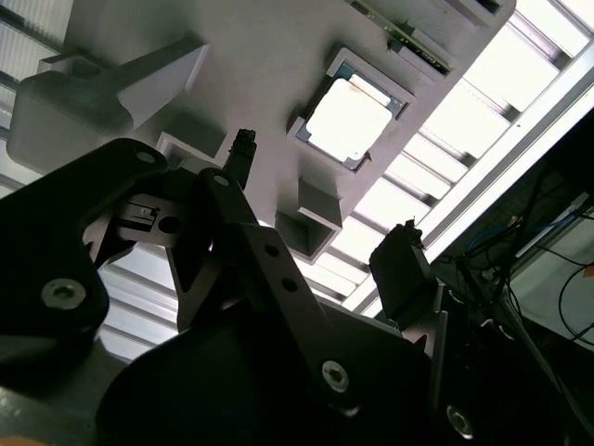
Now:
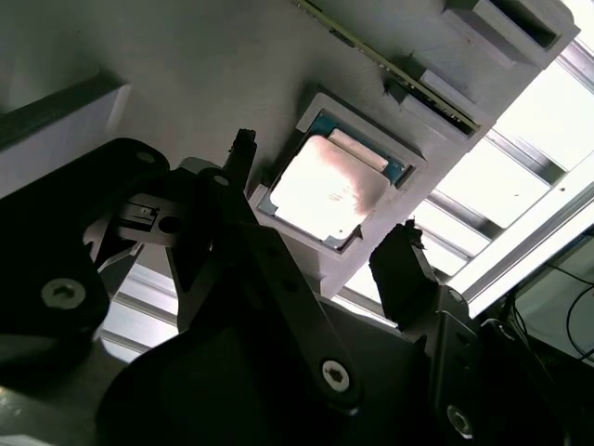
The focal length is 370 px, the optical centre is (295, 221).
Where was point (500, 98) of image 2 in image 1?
[469, 53]
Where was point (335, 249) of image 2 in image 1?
[351, 169]
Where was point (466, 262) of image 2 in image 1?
[450, 187]
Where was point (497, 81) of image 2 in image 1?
[467, 41]
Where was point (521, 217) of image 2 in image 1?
[490, 149]
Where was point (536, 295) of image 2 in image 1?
[530, 276]
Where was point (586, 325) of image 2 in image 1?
[577, 306]
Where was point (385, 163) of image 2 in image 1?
[388, 100]
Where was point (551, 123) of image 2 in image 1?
[508, 73]
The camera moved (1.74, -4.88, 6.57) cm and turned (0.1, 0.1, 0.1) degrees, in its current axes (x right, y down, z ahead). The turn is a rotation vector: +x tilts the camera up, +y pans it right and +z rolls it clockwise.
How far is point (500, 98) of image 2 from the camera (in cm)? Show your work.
Same point in image 1: (469, 53)
Lens distortion: small
Corrected for the turn = (469, 53) rotated by (-0.1, -0.1, -0.1) degrees = (468, 54)
Shift in y = 54 − 98 = -44 px
Pixels from centre = 54 − 221 = -167 px
Depth = (focal length × move down − pixels from centre × move ahead) ÷ shift = (370 × (-4.88) − (-167) × 6.57) ÷ (-44) = (-1805.6 − (-1097.19)) ÷ (-44) = -708.41 ÷ (-44) = 16.1 cm
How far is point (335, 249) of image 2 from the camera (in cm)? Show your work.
Same point in image 1: (351, 169)
Lens distortion: small
Corrected for the turn = (351, 169) rotated by (-0.1, -0.1, -0.1) degrees = (350, 170)
Shift in y = 170 − 249 = -79 px
Pixels from centre = 170 − 221 = -51 px
Depth = (focal length × move down − pixels from centre × move ahead) ÷ shift = (370 × (-4.88) − (-51) × 6.57) ÷ (-79) = (-1805.6 − (-335.07)) ÷ (-79) = -1470.53 ÷ (-79) = 18.6 cm
